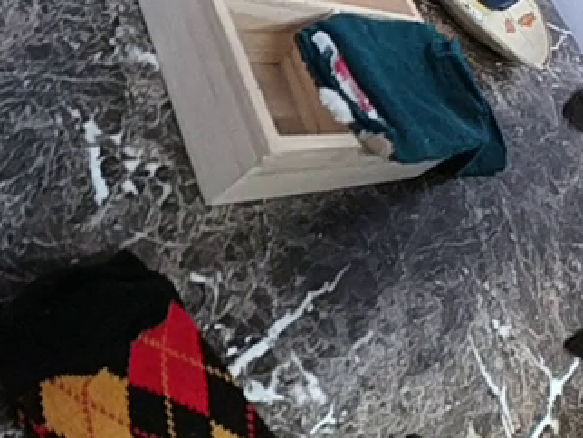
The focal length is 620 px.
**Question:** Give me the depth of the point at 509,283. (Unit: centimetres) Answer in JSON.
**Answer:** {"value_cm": 40.4}

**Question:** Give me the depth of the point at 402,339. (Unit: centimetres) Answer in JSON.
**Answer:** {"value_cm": 32.1}

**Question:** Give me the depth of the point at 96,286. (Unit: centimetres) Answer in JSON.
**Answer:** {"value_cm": 21.4}

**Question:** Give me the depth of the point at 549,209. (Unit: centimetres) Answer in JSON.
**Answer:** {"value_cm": 48.2}

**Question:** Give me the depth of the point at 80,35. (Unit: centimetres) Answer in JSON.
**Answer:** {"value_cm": 27.0}

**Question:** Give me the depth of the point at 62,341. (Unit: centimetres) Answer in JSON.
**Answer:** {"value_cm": 19.7}

